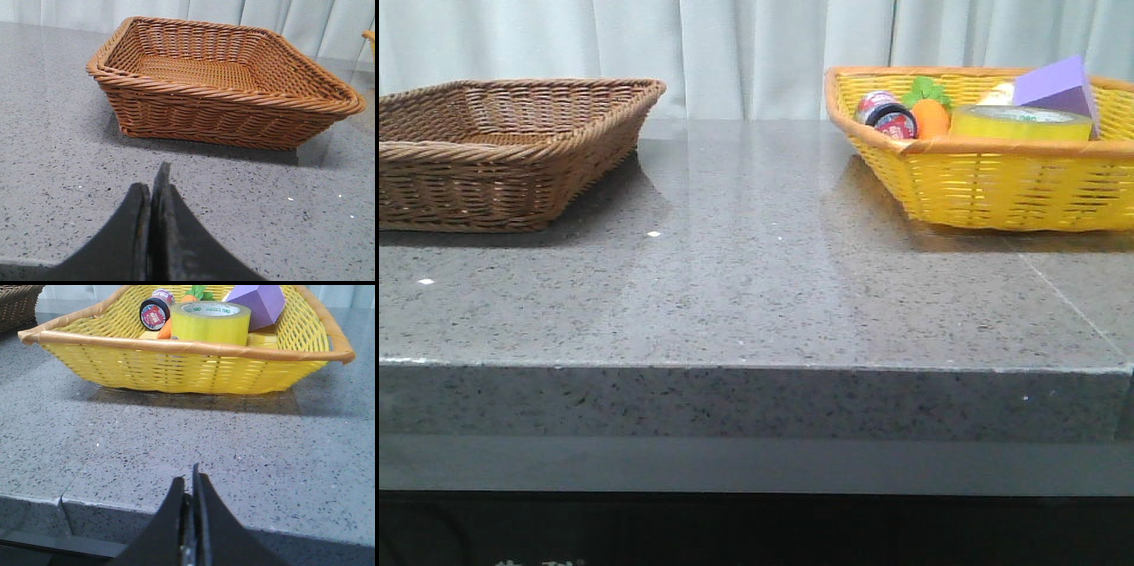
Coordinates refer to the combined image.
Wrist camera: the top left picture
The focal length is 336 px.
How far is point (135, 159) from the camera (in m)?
0.284
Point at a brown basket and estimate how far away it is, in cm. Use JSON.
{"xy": [224, 95], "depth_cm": 26.3}
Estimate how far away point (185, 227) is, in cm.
8.0
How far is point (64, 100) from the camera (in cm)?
38.4
